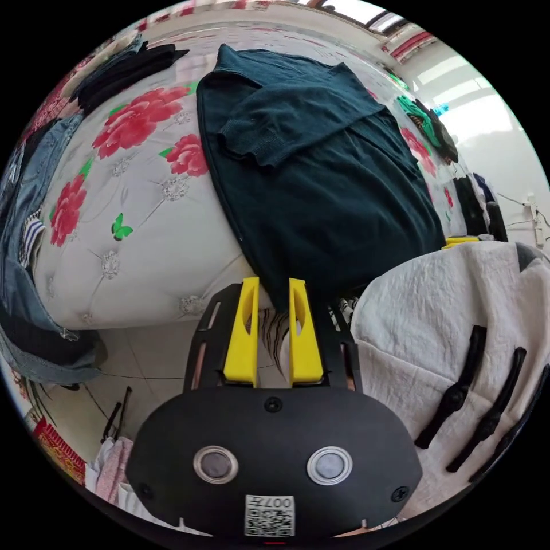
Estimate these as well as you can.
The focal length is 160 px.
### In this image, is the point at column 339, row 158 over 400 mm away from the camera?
Nope

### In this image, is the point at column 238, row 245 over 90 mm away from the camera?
Yep

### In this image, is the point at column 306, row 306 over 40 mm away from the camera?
Yep

